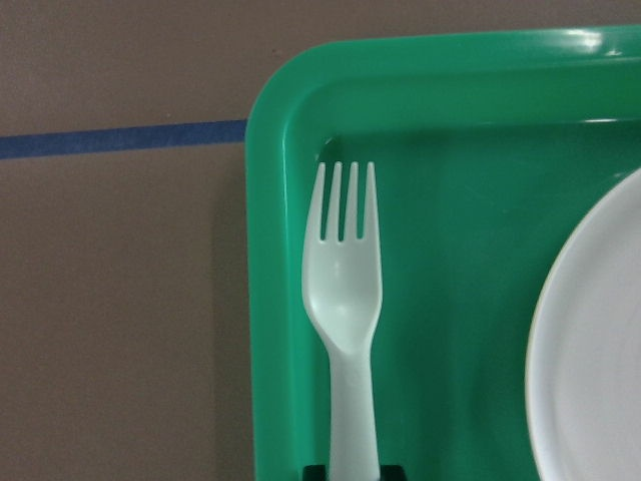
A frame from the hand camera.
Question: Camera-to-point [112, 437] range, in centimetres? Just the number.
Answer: 18.5

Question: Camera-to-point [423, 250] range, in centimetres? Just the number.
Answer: 18.7

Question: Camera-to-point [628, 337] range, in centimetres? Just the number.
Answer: 18.0

